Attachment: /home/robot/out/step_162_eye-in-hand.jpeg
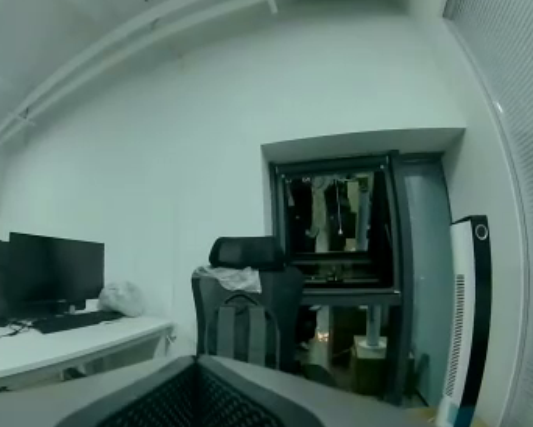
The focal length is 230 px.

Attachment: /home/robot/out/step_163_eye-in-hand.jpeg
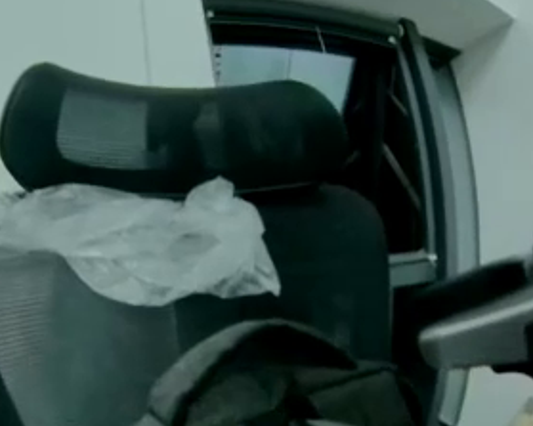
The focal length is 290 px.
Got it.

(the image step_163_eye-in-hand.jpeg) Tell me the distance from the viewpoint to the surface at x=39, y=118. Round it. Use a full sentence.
In camera coordinates, the surface at x=39, y=118 has a depth of 0.2 m.
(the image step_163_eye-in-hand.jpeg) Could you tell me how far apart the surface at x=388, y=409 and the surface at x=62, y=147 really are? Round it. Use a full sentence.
The surface at x=388, y=409 and the surface at x=62, y=147 are 0.3 m apart.
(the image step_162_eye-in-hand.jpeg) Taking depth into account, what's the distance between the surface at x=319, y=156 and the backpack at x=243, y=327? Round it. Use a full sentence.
The direct distance between the surface at x=319, y=156 and the backpack at x=243, y=327 works out to 1.1 m.
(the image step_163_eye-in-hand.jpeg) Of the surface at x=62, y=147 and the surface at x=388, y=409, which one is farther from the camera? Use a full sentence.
Between the surface at x=62, y=147 and the surface at x=388, y=409, the one that lies farther from the camera is the surface at x=62, y=147.
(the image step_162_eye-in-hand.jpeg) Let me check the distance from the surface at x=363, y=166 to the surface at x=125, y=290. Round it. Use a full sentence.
The distance separating the surface at x=363, y=166 and the surface at x=125, y=290 is roughly 1.7 m.
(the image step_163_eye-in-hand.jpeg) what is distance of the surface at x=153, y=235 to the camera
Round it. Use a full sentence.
The camera sees the surface at x=153, y=235 at a depth of 0.2 m.
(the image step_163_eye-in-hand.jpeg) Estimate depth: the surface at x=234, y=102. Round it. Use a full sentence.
The surface at x=234, y=102 appears at a camera distance of 0.3 m.
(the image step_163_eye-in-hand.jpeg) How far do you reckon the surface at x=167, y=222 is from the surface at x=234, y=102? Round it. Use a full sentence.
The surface at x=167, y=222 and the surface at x=234, y=102 sit about 0.2 m from each other.
